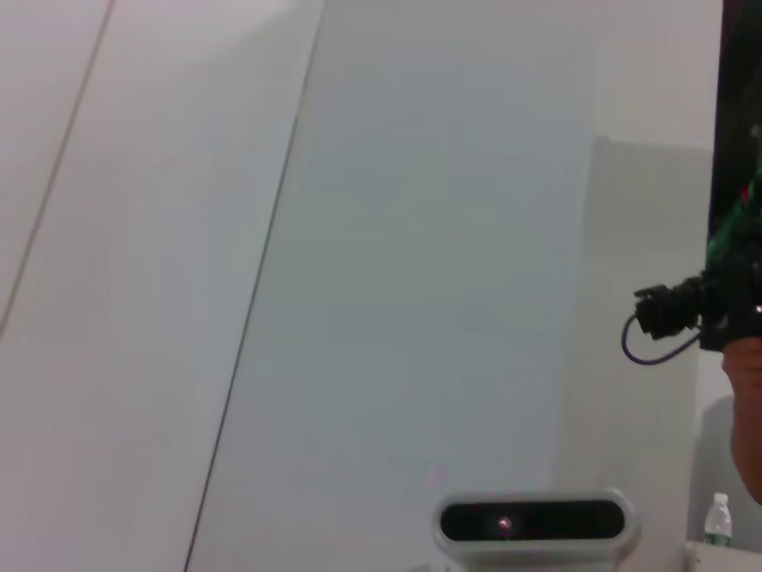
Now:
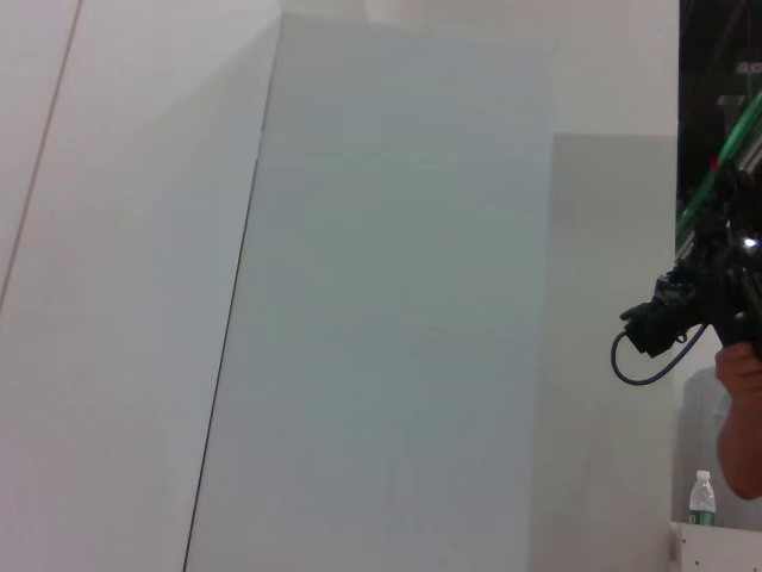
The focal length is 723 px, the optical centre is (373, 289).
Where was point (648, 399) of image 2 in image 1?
[669, 414]
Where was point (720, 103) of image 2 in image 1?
[754, 133]
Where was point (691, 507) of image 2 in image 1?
[706, 529]
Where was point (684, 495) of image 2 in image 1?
[699, 516]
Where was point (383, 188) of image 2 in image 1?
[420, 161]
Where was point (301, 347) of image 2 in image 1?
[328, 312]
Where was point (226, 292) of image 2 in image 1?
[257, 252]
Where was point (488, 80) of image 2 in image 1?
[532, 60]
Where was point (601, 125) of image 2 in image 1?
[637, 136]
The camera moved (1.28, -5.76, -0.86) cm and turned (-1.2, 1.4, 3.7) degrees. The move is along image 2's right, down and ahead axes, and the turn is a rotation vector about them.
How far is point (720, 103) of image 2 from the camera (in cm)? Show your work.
Match in image 1: (754, 133)
Lens distortion: small
With the camera's turn undone = (754, 133) rotated by (1.2, -1.4, -3.7) degrees = (722, 96)
Shift in y = 96 - 103 = -7 px, too small to triangulate
Depth by eye ≈ 566.0 cm
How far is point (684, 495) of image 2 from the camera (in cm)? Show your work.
Match in image 1: (699, 516)
Lens distortion: small
With the camera's turn undone = (699, 516) rotated by (1.2, -1.4, -3.7) degrees = (689, 477)
Shift in y = 477 - 495 = -18 px
Pixels from centre = 477 - 289 = 188 px
Depth = (focal length · move down - pixels from centre · move ahead) / shift = (723 · (-5.76) - 188 · (-0.86)) / (-18) = (-4164.48 - (-161.68)) / (-18) = -4002.8 / (-18) = 222.4 cm
